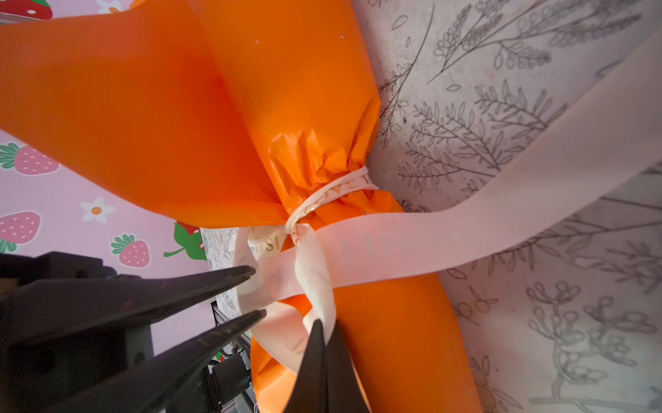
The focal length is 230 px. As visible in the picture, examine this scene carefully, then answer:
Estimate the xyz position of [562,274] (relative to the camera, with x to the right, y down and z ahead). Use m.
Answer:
(0.089, 0.026, 0.087)

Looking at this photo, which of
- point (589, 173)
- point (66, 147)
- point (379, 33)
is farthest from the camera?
point (379, 33)

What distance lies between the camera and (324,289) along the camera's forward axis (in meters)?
0.087

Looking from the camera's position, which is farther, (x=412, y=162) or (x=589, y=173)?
(x=412, y=162)

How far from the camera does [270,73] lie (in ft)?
0.355

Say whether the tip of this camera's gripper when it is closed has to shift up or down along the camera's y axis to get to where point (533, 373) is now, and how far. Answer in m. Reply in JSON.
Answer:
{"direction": "down", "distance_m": 0.020}

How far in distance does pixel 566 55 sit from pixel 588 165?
0.114 ft

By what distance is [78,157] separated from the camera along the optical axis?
0.331 feet

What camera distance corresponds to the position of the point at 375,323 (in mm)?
86

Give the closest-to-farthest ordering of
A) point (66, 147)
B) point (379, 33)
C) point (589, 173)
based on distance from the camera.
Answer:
point (589, 173), point (66, 147), point (379, 33)

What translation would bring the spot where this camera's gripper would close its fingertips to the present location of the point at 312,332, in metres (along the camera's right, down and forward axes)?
(-0.004, -0.006, -0.011)

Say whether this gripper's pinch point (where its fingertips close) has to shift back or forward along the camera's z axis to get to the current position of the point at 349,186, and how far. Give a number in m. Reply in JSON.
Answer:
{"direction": "forward", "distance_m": 0.024}

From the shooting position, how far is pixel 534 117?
0.086 metres

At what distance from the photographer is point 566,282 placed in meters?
0.087

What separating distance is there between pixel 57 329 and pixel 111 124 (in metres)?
0.083

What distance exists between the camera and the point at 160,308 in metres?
0.104

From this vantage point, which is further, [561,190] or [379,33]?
[379,33]

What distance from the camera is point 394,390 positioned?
0.263 ft

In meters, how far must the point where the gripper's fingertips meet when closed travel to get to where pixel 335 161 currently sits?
0.072

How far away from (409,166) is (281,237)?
80mm

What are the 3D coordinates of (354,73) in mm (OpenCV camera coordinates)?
(13, -58, 112)

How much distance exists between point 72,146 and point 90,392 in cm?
9.1

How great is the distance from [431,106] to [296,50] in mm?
69

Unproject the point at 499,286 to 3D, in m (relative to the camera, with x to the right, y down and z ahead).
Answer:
(0.078, 0.036, 0.104)

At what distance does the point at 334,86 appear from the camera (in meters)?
0.110

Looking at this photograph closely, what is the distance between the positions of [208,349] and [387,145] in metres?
0.128
